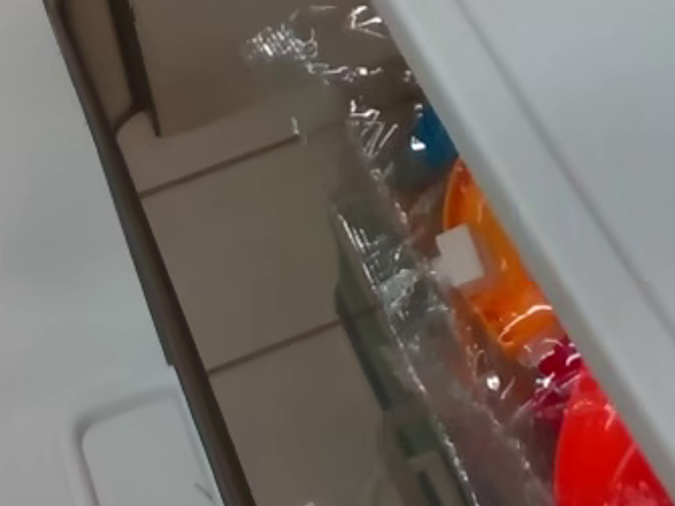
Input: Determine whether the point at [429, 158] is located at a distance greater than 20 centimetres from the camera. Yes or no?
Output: Yes.
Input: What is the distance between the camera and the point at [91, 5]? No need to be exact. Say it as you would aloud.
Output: Thirty-three centimetres.
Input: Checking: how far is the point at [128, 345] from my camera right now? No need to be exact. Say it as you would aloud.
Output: Fifty-six centimetres.
